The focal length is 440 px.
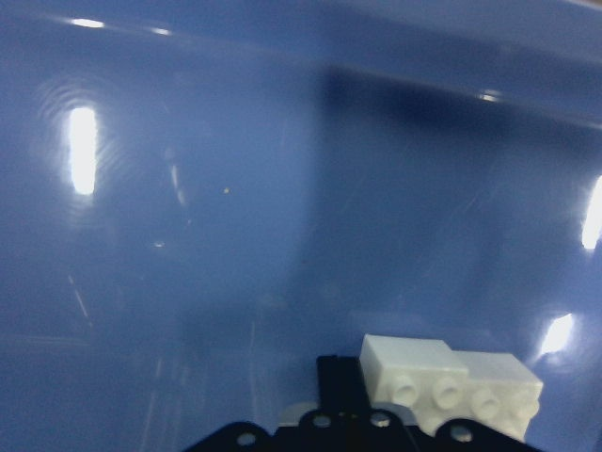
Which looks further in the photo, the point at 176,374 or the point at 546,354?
the point at 546,354

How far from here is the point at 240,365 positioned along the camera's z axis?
15.4 centimetres

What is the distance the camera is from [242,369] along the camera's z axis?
0.506ft

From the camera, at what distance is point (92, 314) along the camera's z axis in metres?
0.138

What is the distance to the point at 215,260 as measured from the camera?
0.463 ft

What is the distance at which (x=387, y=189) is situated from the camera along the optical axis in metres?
0.145

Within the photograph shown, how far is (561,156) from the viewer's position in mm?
153

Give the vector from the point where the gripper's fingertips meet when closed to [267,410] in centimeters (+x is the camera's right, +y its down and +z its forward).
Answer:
(-2.6, 1.0, 0.1)

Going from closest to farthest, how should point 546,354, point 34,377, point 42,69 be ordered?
point 42,69 < point 34,377 < point 546,354

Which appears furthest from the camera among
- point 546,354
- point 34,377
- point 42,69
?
point 546,354

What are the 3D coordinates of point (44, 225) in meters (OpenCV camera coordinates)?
(-0.076, -0.001, 0.128)

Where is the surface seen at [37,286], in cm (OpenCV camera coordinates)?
(-8.1, 1.8, 13.3)

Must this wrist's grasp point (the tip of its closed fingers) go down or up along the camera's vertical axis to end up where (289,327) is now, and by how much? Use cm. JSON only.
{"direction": "up", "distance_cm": 2.3}

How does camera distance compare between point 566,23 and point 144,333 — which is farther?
point 144,333

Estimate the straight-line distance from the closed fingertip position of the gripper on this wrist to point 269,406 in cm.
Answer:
2.6

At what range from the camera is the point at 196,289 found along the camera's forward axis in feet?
0.468

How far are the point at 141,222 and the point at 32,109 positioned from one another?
4.2 centimetres

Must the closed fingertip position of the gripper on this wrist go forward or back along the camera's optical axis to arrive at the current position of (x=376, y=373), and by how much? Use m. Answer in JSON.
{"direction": "back", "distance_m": 0.018}

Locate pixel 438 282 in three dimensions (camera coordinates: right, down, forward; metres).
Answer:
(0.049, 0.020, 0.159)

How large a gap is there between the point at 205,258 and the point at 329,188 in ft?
0.150

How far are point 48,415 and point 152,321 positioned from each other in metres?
0.049

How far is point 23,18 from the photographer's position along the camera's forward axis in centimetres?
11.3

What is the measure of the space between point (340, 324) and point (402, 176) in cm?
5.6

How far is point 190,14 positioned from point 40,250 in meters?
0.081

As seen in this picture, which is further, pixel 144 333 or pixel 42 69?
pixel 144 333

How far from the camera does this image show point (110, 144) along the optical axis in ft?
0.411

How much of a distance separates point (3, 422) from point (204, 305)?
0.077 metres
